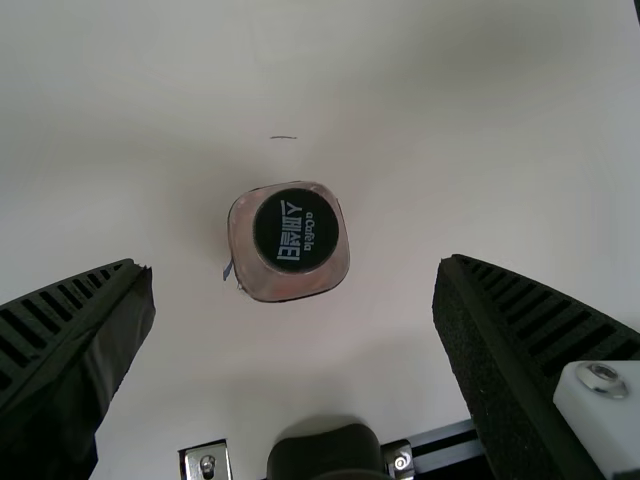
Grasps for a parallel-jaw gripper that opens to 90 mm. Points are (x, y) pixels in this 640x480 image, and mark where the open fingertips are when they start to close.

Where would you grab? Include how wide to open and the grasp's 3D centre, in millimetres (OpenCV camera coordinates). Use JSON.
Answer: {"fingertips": [[206, 250], [364, 240]], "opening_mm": 79, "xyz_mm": [-16, 6, 196]}

